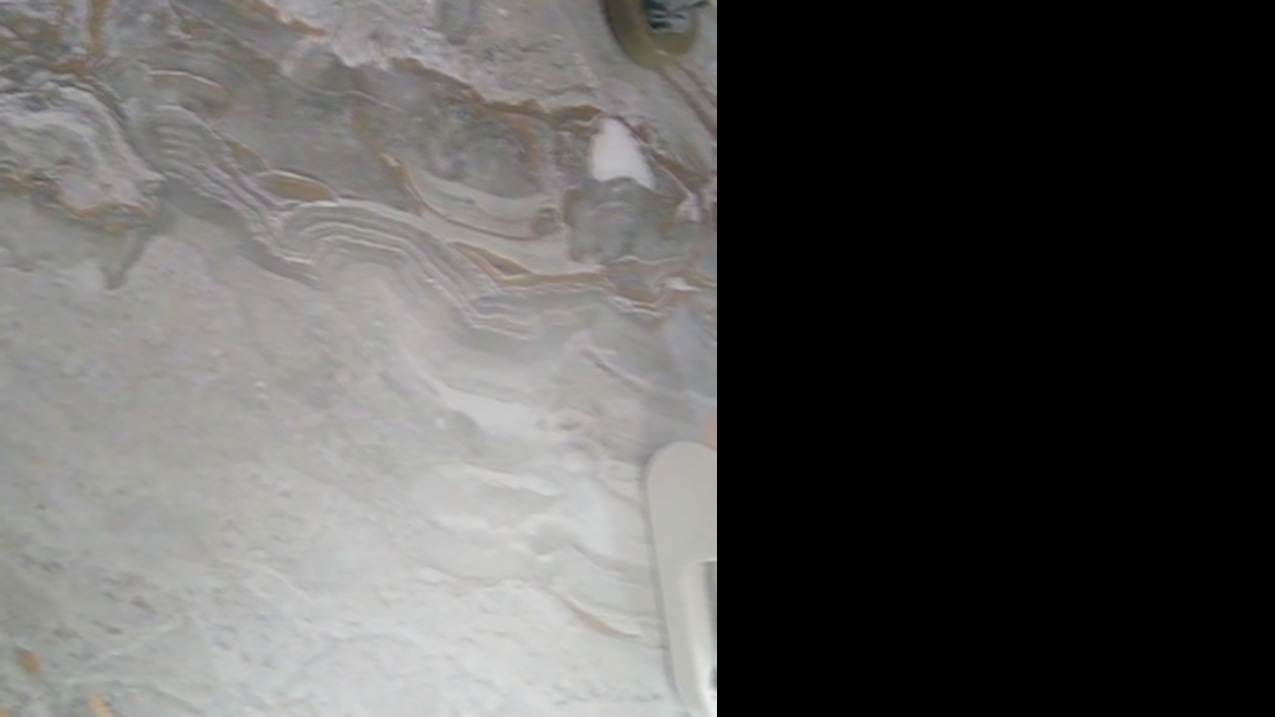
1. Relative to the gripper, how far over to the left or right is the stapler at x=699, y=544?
right by 84 millimetres
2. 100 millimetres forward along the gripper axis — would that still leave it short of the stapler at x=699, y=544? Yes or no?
no
